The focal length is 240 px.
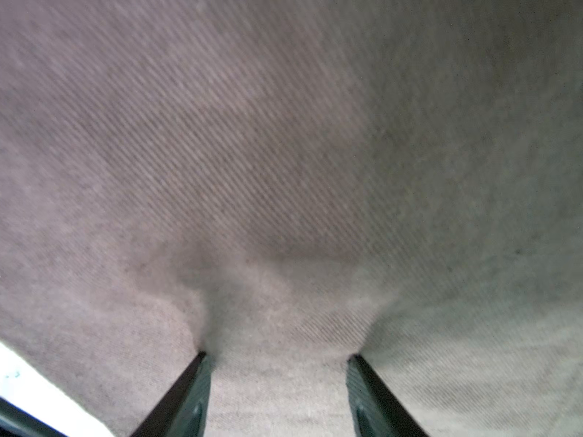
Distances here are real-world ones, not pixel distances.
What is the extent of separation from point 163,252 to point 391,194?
0.06 metres

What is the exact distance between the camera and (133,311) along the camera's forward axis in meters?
0.08

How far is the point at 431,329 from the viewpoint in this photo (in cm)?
8.7

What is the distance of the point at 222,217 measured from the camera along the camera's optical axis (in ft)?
0.21

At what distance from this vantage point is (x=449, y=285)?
0.253 feet

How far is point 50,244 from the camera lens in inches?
2.55

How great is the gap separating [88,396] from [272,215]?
0.12 m

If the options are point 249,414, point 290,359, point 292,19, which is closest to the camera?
point 292,19

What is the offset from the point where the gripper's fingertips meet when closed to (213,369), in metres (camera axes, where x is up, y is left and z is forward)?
(-0.004, 0.025, 0.003)

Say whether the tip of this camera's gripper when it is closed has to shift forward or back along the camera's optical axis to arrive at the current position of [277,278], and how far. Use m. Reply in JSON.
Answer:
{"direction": "back", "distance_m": 0.019}

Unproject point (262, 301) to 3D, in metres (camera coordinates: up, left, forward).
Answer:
(-0.025, 0.010, 0.078)

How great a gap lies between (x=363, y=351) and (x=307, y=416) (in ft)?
0.17

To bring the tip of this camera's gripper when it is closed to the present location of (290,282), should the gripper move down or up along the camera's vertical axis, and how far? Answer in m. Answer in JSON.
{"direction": "up", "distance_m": 0.035}

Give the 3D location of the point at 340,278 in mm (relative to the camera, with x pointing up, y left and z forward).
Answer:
(-17, -14, 74)

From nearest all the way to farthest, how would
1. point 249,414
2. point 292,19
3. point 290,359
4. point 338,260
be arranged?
point 292,19 → point 338,260 → point 290,359 → point 249,414

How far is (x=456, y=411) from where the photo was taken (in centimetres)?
11.5

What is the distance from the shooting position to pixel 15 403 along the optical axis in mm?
107

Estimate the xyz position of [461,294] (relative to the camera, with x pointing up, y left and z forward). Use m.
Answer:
(-0.022, -0.052, 0.079)

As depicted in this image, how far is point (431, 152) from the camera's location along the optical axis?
0.188 ft

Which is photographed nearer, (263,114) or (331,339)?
(263,114)

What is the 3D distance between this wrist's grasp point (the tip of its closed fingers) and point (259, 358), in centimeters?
0.6

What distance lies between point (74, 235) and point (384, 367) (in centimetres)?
11.4

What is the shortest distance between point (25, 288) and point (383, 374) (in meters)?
0.13

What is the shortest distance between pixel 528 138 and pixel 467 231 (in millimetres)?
23

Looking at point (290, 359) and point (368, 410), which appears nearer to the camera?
point (368, 410)

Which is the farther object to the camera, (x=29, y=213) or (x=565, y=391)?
(x=565, y=391)

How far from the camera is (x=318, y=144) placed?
55mm
